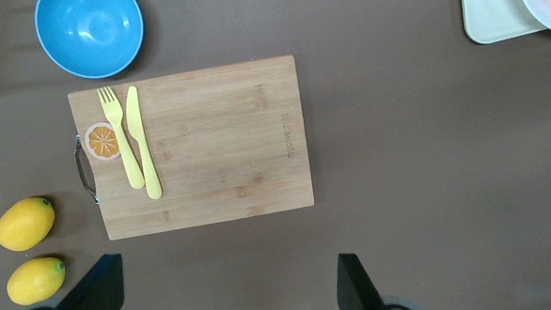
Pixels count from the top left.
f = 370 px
Question: how far do I still have to push forward to be even with the cutting board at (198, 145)
Reply in plain English.
Answer: The axial distance from the jaws to the cutting board is 38.0 centimeters.

Question: Looking at the image, is the cutting board situated on the gripper's left or right? Reply in plain English.
Answer: With the gripper as reference, the cutting board sits to the left.

